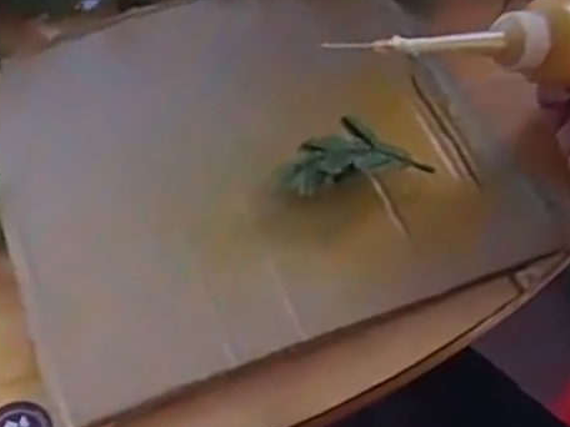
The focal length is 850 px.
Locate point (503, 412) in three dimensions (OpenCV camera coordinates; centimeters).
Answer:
(16.6, 15.2, 64.1)

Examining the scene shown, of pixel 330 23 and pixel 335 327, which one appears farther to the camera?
pixel 330 23

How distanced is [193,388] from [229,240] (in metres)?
0.086

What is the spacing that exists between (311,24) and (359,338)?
0.228 metres

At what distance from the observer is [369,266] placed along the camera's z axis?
448 millimetres

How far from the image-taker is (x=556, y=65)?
441 millimetres

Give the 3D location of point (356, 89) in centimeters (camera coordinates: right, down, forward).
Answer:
(4.3, -7.5, 51.4)

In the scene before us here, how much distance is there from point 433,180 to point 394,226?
0.036 metres

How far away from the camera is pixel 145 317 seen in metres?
0.424

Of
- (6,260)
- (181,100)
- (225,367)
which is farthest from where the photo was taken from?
(181,100)

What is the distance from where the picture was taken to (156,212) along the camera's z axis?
46.5cm

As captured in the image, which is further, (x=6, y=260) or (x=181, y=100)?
(x=181, y=100)

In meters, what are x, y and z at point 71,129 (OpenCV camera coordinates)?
(-0.124, -0.049, 0.496)

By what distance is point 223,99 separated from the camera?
0.523 metres

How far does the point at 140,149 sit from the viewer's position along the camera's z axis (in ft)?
1.627

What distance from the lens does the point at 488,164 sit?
0.488 metres

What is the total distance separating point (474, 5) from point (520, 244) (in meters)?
0.183

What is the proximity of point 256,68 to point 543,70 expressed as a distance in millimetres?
181

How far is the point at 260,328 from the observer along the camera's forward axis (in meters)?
0.425

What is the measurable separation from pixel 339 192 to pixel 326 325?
0.261ft

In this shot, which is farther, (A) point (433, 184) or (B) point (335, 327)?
(A) point (433, 184)

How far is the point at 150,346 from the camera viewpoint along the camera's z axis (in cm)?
41.8

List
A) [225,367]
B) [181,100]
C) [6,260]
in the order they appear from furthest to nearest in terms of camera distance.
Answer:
1. [181,100]
2. [6,260]
3. [225,367]
